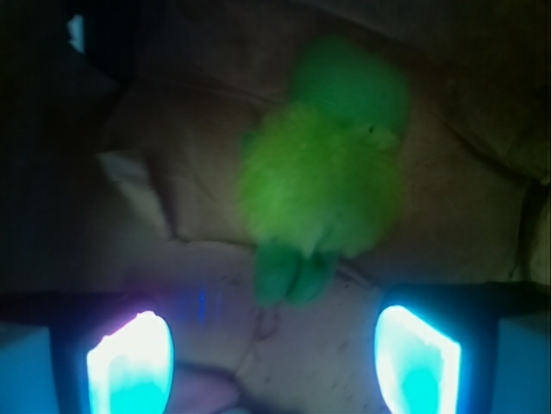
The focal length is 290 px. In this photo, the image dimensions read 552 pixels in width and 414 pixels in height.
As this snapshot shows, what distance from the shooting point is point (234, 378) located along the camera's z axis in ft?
0.305

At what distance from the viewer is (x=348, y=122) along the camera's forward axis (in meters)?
0.073

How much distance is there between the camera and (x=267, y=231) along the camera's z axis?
0.074 metres

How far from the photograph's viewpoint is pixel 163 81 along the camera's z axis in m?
0.099

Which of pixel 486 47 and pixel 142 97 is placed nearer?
pixel 486 47

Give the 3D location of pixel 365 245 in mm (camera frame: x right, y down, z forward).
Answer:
(27, 9, 75)

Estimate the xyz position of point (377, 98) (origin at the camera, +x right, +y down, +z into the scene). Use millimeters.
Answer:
(31, -31, 76)

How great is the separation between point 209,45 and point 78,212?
2.84 inches

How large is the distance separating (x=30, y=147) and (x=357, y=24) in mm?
109

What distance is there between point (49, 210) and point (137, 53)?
0.061 meters

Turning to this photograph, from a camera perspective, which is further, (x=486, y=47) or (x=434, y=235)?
(x=434, y=235)

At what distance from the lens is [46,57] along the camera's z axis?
0.079 metres

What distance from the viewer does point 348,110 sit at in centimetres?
7.4

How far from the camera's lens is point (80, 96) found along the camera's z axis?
9.2 centimetres

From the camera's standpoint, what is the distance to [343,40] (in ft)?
0.279

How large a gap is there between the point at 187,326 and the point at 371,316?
63 millimetres

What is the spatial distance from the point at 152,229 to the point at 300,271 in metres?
0.055

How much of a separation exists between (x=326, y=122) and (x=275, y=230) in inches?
1.22

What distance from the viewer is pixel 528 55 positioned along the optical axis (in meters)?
0.072

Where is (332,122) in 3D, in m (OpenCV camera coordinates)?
(0.018, -0.023, 0.073)
